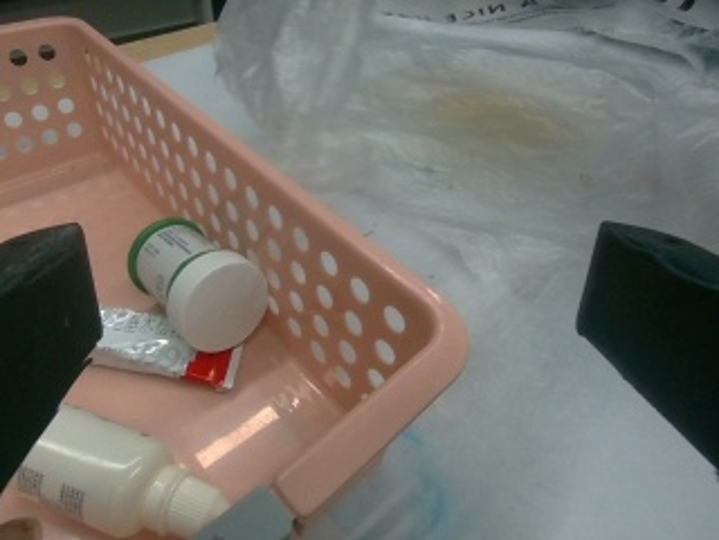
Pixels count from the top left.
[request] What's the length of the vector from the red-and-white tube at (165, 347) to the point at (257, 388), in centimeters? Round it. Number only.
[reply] 4
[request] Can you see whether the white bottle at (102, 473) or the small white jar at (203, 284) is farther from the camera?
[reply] small white jar
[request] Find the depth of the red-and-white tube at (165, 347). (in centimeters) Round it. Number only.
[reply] 20
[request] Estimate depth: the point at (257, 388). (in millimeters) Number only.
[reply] 201
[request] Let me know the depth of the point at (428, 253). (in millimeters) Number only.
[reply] 271
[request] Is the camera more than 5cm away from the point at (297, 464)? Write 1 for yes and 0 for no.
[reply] 1
